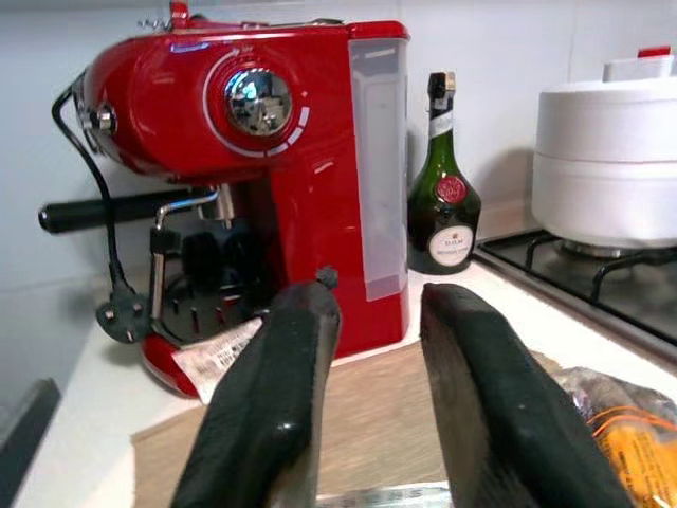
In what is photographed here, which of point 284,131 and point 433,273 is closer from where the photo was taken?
point 284,131

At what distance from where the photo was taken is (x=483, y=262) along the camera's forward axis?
1.857 feet

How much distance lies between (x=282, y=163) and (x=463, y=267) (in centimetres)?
31.5

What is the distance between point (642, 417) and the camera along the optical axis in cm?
24.0

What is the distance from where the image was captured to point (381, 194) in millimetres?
366

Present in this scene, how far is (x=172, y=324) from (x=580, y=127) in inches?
17.98

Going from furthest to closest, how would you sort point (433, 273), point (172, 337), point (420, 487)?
point (433, 273) > point (172, 337) > point (420, 487)

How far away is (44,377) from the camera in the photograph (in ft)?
1.74

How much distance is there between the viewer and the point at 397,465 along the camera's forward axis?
0.911 ft

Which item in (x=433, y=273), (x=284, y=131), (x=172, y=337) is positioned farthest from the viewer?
(x=433, y=273)

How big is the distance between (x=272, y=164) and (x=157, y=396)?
0.726 feet

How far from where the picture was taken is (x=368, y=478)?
26.9 centimetres

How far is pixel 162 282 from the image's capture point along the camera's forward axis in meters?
0.35

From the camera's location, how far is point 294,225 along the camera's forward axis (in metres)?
0.35

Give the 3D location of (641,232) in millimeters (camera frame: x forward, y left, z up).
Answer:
(449, -319, 25)

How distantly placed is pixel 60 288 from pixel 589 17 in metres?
0.81

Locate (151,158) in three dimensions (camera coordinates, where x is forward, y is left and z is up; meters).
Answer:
(0.296, 0.127, 0.067)

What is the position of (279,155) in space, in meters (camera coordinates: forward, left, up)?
(0.323, 0.043, 0.075)

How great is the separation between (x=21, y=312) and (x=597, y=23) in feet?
2.85

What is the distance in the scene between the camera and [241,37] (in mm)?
287

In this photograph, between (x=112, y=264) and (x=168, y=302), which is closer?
(x=112, y=264)

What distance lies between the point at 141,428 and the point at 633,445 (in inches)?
12.92

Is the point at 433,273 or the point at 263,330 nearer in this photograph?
the point at 263,330
